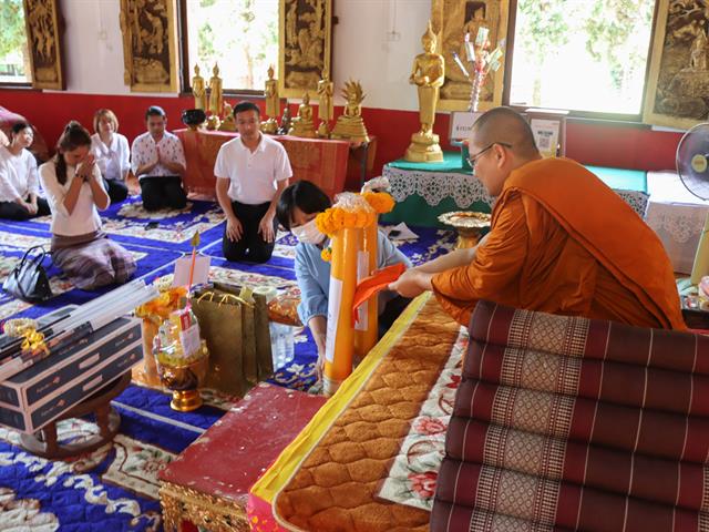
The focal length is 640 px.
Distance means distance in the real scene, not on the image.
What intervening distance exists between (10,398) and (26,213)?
13.0 feet

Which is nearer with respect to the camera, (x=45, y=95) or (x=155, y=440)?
(x=155, y=440)

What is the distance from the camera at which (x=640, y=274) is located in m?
1.63

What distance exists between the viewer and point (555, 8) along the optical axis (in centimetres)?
586

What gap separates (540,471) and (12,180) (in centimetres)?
550

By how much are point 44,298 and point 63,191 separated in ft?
2.14

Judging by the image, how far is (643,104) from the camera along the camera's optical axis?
5.62 metres

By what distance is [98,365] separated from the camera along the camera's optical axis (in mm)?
2408

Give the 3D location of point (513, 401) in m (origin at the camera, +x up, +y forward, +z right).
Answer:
(-0.27, 1.30, 0.32)

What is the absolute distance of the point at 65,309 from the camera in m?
2.62

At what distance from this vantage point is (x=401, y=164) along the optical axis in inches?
223

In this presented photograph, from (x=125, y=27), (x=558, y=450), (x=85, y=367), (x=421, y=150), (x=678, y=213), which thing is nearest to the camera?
(x=558, y=450)

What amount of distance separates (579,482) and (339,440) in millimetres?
642

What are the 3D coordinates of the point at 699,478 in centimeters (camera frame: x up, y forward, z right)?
(-39, 119, 64)

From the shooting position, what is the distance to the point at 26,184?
5.67 meters

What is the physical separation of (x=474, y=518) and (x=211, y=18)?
704 cm

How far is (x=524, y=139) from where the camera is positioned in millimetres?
1873

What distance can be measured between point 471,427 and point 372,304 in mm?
1048

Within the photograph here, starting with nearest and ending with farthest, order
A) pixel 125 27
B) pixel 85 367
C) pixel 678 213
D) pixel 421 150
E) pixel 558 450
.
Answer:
pixel 558 450 < pixel 85 367 < pixel 678 213 < pixel 421 150 < pixel 125 27

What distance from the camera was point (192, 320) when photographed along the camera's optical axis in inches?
101

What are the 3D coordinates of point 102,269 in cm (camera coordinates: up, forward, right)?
(-2, 403, -158)

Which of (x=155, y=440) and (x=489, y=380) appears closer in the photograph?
(x=489, y=380)
